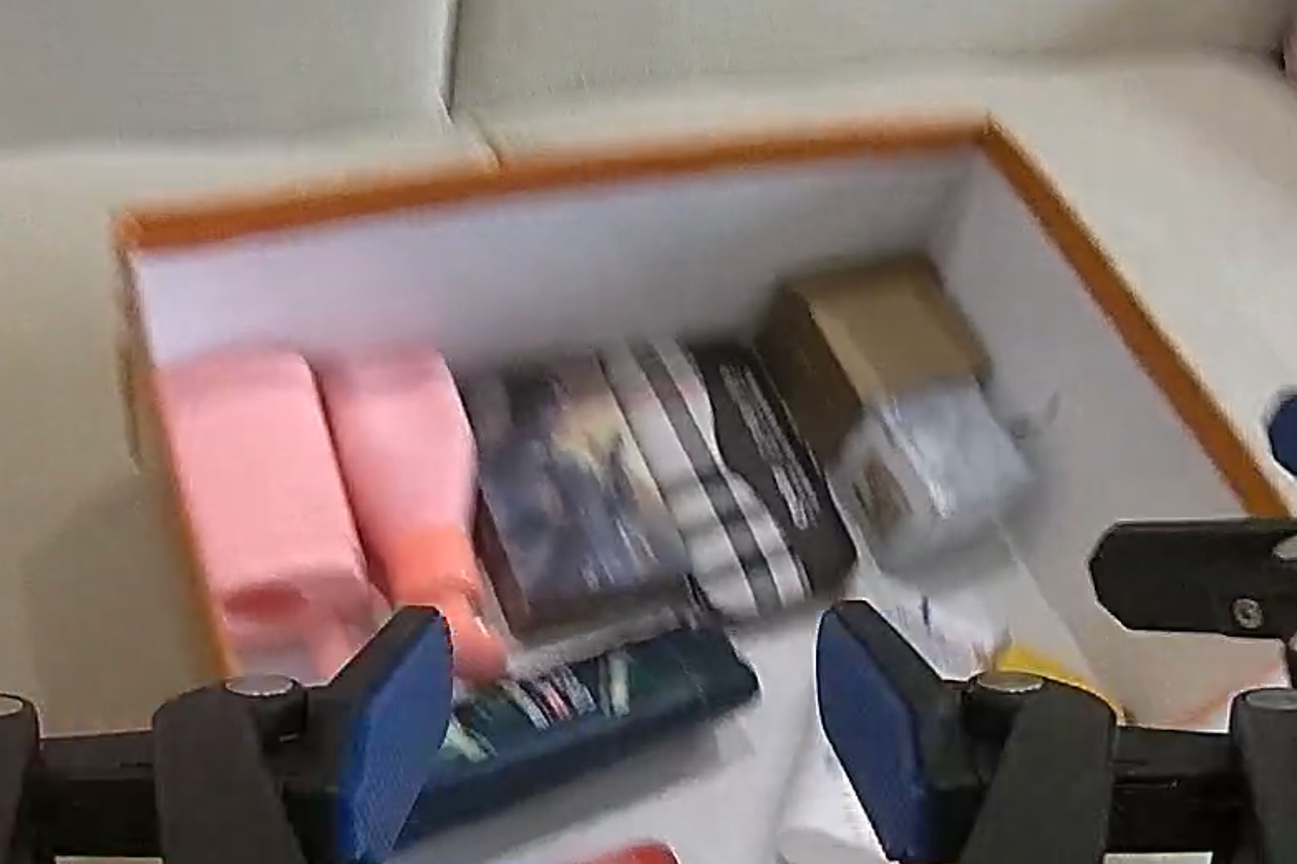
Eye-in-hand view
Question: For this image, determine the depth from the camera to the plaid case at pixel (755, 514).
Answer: Around 380 millimeters.

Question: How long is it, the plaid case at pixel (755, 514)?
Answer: Around 94 millimeters.

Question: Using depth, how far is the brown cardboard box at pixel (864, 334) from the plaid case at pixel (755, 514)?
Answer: Around 75 millimeters.

